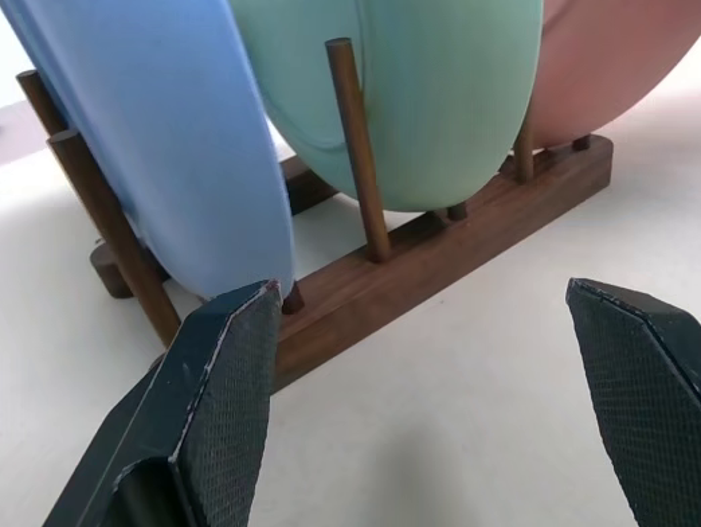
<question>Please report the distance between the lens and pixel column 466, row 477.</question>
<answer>5 inches</answer>
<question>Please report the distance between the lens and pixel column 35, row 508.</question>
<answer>6 inches</answer>
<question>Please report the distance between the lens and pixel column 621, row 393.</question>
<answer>3 inches</answer>
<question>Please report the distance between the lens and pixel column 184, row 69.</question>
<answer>4 inches</answer>
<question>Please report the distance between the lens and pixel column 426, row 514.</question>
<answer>5 inches</answer>
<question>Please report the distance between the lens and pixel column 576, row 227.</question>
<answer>8 inches</answer>
